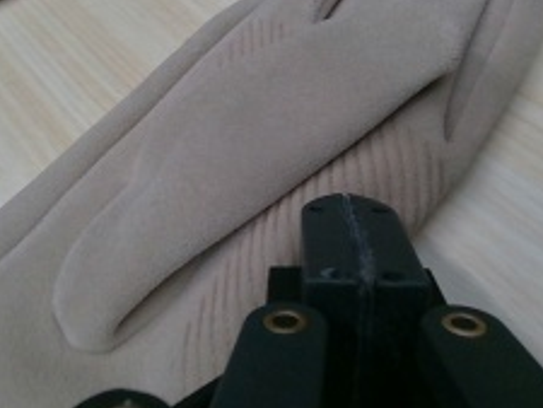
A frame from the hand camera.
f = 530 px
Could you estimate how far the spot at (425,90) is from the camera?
It's roughly 116 mm from the lens.
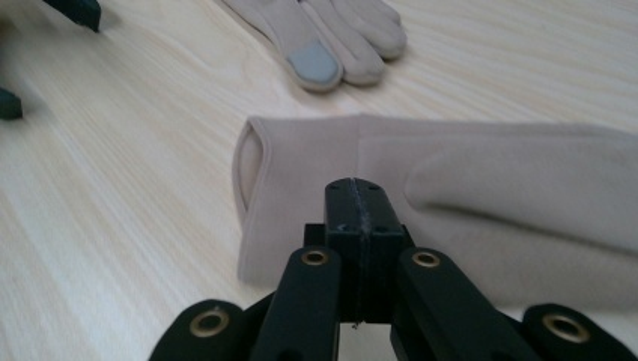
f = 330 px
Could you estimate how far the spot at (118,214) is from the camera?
It's roughly 153 mm from the lens.
